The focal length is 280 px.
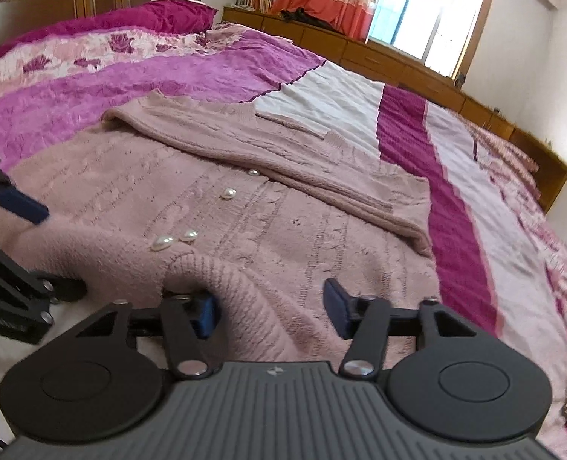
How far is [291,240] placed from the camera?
24.2 centimetres

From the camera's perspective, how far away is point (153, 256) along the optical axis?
0.394 feet

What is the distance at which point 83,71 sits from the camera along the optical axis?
0.48m

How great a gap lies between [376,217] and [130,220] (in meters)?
0.25

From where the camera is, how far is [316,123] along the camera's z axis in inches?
20.77

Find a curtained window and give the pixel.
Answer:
[424,17]

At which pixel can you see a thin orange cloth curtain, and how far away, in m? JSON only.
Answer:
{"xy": [326, 8], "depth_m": 1.954}

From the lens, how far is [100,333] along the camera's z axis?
0.07m

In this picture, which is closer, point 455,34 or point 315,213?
point 315,213

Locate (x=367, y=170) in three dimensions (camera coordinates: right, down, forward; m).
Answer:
(0.126, -0.088, 0.403)

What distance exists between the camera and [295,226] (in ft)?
0.84

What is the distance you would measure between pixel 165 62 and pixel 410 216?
770mm

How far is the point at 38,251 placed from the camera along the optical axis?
12.7 cm

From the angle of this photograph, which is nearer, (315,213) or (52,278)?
(52,278)

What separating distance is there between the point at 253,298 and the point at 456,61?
3.27 metres

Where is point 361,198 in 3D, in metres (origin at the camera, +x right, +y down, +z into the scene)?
(0.091, -0.036, 0.318)

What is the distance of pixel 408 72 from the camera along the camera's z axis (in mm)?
1987

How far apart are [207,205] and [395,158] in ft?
1.34

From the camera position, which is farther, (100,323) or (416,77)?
(416,77)
